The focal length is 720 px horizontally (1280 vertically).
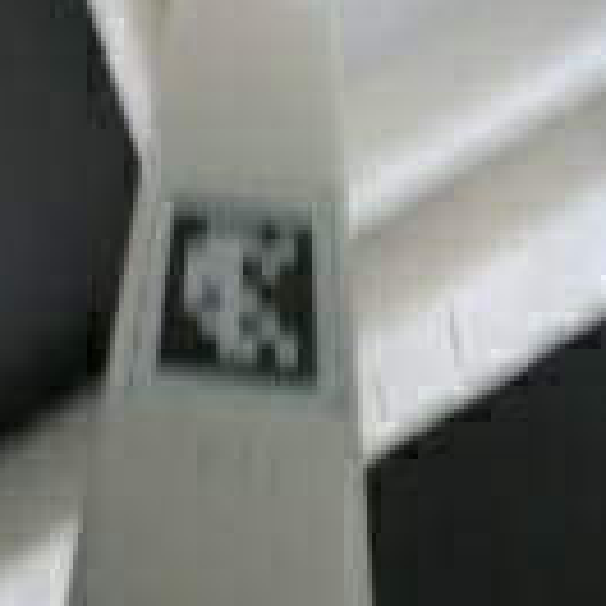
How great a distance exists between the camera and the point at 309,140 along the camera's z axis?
0.383 ft

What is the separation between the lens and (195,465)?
83 mm

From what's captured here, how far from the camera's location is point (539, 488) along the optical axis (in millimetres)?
247

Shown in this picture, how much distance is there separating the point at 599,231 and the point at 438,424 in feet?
0.247

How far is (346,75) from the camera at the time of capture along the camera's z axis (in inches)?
7.05

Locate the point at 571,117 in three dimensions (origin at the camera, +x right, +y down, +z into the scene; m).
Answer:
(0.060, -0.023, 0.167)

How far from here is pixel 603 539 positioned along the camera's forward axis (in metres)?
0.259

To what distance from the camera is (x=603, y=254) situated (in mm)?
171

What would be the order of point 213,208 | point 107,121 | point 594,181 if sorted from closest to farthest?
point 213,208
point 594,181
point 107,121

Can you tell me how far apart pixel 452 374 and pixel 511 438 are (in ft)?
0.213

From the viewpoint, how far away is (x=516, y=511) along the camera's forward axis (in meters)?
0.250

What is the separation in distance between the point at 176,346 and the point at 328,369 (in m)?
0.019

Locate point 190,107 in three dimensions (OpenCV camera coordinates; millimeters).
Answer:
(-18, -18, 116)

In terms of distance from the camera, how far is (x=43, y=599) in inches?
7.81

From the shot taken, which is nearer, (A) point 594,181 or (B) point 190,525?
(B) point 190,525

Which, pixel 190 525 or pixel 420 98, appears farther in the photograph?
pixel 420 98

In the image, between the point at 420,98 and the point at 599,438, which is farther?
the point at 599,438

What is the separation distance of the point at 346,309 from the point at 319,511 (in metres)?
0.022

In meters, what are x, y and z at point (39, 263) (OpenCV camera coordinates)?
(-0.074, -0.006, 0.202)

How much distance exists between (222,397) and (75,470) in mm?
123

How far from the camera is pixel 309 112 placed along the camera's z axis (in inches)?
4.75

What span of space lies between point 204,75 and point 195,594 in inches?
2.39

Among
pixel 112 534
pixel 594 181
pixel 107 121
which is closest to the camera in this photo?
pixel 112 534
